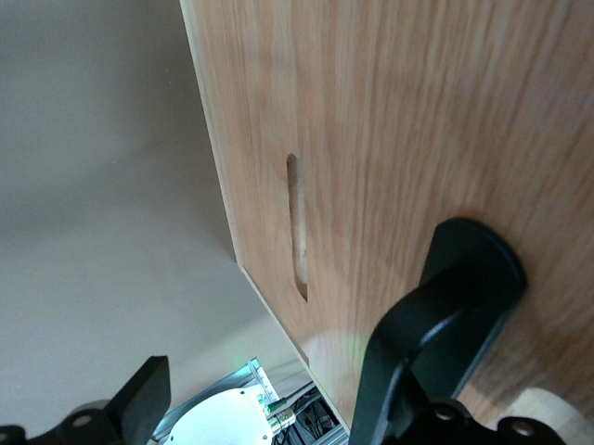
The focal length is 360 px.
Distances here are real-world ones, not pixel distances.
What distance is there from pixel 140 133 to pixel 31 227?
116mm

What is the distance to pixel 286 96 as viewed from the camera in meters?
0.176

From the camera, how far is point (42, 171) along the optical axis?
0.884ft

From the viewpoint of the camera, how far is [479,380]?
13.0cm

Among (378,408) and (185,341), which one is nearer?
(378,408)

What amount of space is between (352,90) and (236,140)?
15.5 cm

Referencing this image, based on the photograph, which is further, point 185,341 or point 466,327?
point 185,341

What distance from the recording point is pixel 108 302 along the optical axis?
37.0cm

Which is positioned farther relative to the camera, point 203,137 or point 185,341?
point 185,341

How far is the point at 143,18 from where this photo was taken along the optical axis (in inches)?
9.81

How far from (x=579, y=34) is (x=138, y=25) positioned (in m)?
0.268

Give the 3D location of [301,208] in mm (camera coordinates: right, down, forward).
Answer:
(1, -12, 215)

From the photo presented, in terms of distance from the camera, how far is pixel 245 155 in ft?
0.867

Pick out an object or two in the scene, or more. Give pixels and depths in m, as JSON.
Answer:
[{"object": "cabinet", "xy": [417, 139], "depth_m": 0.112}]

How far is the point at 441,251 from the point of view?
4.60 inches

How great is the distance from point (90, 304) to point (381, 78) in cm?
36.2

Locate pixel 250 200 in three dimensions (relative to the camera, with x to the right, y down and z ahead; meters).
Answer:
(-0.041, -0.023, 0.300)

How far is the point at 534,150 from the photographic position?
0.269ft
